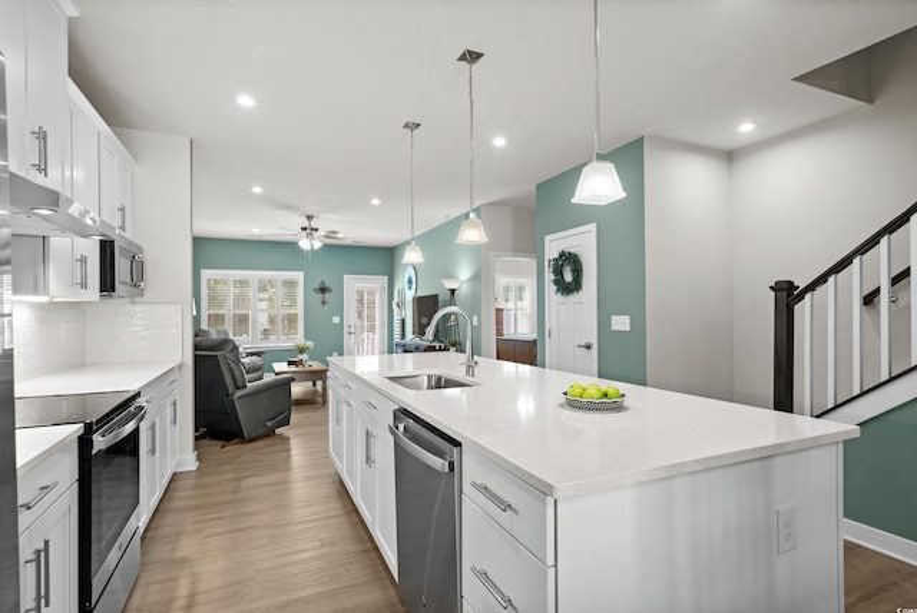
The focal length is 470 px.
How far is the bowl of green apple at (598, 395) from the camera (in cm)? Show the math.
Edges: (562, 395), (625, 398)
True size: about 22.7 cm
Apparent size = sqrt((625 - 562)^2 + (398 - 395)^2) = 63 px
Distance = focal length * true size / apparent size = 470 * 22.7 / 63 = 169.3 cm
